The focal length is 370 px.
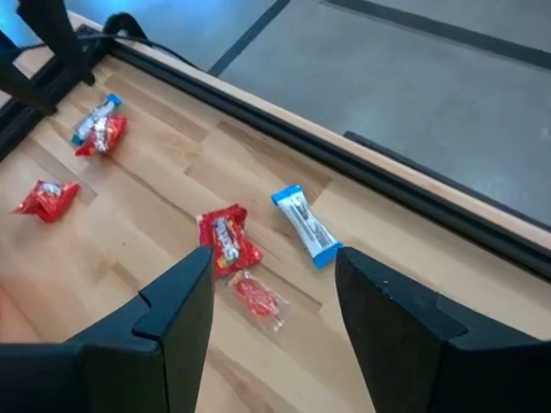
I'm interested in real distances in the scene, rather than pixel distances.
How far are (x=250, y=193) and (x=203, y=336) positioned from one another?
34.7cm

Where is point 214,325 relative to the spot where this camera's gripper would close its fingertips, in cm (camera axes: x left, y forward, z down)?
(6.5, 26.3, 10.2)

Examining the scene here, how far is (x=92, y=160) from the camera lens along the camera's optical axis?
50.7 cm

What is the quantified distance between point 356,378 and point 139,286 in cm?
24.4

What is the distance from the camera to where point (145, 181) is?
0.470 metres

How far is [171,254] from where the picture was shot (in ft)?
1.370

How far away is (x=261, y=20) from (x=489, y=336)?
78.03 inches

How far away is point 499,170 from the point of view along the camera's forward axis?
124.4cm

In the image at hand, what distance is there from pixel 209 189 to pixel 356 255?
0.358m

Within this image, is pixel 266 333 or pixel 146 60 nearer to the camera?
pixel 266 333

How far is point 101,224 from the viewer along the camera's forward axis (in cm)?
45.6

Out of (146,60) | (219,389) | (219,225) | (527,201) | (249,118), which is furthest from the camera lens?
(527,201)

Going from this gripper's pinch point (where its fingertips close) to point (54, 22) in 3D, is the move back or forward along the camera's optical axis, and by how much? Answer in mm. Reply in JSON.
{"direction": "forward", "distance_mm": 132}

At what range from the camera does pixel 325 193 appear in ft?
1.341

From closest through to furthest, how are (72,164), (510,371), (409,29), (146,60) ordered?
(510,371) < (72,164) < (146,60) < (409,29)

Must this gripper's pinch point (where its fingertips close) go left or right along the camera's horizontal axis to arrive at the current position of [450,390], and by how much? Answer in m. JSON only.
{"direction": "right", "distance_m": 0.025}

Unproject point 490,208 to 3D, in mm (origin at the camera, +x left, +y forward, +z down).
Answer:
(-198, 358, 2)

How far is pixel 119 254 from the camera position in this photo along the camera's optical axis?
0.432m

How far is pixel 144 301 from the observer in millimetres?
70

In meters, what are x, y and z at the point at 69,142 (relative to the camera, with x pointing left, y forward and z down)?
(0.306, 0.532, -0.095)

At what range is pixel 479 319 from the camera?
69mm

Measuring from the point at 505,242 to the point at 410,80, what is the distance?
1.279 m

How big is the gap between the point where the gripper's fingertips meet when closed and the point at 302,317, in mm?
265

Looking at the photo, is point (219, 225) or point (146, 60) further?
point (146, 60)

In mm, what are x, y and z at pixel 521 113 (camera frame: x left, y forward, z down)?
(-833, 1318, -318)

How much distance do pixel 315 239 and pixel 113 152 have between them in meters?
0.314

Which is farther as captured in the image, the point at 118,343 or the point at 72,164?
the point at 72,164
